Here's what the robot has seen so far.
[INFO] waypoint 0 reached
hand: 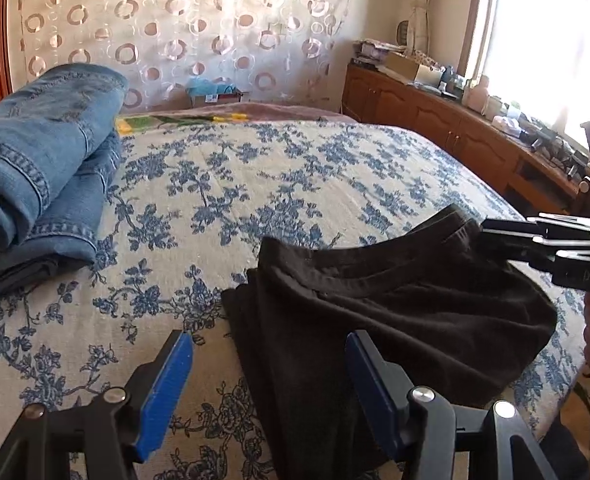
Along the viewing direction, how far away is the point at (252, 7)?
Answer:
1513 mm
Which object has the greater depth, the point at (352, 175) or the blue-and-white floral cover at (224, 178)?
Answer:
The point at (352, 175)
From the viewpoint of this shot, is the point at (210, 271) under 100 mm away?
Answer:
Nope
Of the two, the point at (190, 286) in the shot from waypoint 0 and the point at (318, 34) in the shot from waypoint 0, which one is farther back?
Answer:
The point at (318, 34) in the shot from waypoint 0
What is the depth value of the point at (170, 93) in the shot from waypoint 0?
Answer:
1701 mm
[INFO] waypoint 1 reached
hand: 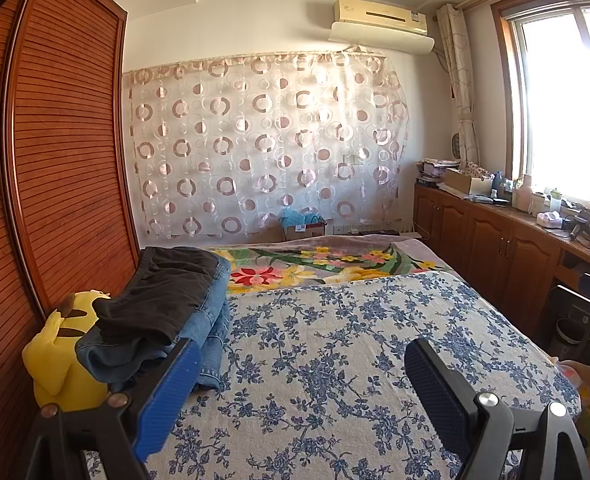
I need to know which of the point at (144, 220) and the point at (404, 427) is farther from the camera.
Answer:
The point at (144, 220)
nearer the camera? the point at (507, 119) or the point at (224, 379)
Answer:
The point at (224, 379)
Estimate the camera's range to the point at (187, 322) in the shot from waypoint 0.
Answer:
156 mm
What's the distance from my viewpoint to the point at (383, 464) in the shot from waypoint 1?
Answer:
205 mm
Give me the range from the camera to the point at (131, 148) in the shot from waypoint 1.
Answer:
1895 mm
